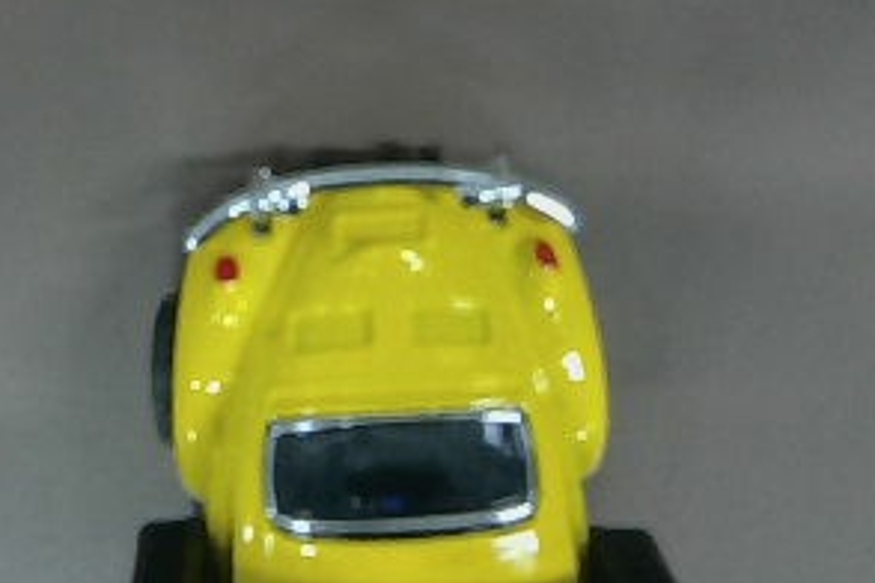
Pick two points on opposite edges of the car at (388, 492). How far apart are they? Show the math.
Real span ≈ 4.0 cm
Edges: (188, 492), (581, 492)
Apparent span = 581 - 188 = 393 px
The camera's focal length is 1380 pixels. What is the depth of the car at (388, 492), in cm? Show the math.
Distance = focal length * real span / apparent span = 1380 * 4.0 / 393 = 14.0 cm
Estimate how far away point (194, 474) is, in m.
0.143
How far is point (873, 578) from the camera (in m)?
0.172
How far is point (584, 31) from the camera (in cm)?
14.7
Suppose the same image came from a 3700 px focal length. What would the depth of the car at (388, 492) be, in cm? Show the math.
Distance = focal length * real span / apparent span = 3700 * 4.0 / 393 = 37.7 cm
